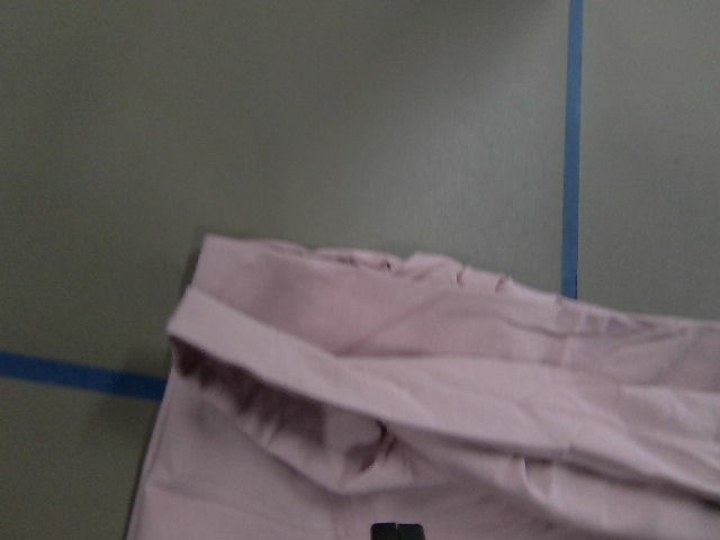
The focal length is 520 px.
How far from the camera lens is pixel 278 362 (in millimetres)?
216

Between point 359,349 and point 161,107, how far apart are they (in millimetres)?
148

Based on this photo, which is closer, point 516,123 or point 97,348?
point 97,348

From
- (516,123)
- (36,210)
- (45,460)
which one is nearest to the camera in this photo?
(45,460)

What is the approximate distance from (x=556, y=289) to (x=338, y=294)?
0.119 meters

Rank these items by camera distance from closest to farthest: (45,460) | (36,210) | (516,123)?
(45,460), (36,210), (516,123)

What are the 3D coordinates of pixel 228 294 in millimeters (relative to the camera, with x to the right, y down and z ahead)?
(-57, 9, 227)

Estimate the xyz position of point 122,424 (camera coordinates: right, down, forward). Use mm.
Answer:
(-95, 61, 209)

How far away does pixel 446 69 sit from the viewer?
29.4 centimetres

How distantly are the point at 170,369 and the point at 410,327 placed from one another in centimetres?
10.6

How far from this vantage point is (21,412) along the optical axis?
0.663 ft

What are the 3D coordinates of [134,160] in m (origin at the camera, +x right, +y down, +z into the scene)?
(-0.103, -0.051, 0.239)

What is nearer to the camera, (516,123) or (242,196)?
(242,196)

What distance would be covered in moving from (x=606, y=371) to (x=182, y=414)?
20.4 centimetres

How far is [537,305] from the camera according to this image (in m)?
0.257

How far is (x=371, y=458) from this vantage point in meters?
0.223

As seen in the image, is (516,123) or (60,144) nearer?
(60,144)

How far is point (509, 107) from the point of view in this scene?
0.297m

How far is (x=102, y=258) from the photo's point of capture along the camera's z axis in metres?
0.224

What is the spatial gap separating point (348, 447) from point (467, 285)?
92 millimetres

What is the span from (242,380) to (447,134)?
0.167m

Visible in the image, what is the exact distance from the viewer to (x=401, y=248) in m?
0.258

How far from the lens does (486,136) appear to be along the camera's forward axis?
28.8cm
